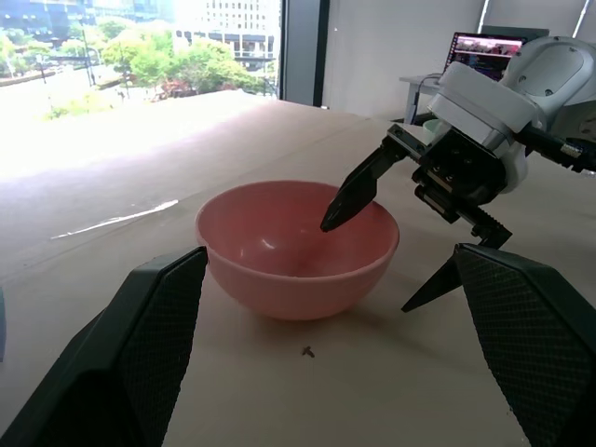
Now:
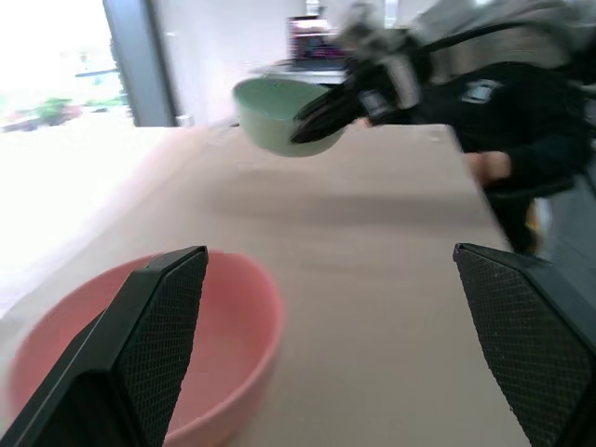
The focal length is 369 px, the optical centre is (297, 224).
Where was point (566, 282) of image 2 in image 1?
on the gripper
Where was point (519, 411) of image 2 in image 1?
on the gripper
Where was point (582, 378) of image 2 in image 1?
on the gripper
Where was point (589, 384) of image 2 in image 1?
on the gripper
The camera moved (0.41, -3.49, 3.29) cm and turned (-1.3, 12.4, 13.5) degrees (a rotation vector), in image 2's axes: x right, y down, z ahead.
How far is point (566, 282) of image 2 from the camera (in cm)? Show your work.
Match in image 1: it moves with the camera, so can't triangulate
Depth by eye ≈ 6.9 cm
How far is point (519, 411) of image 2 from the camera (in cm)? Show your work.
Match in image 1: it moves with the camera, so can't triangulate
Depth by eye ≈ 7.3 cm
